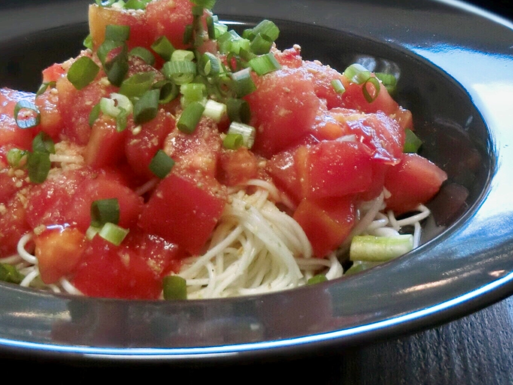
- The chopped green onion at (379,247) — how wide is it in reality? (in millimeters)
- 8 millimeters
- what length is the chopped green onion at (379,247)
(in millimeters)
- 20 millimeters
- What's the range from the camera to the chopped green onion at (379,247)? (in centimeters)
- 40 centimeters
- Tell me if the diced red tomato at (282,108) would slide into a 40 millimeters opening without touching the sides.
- yep
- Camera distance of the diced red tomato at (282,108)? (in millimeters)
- 405 millimeters
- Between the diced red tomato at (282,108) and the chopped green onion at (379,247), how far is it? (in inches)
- 2 inches
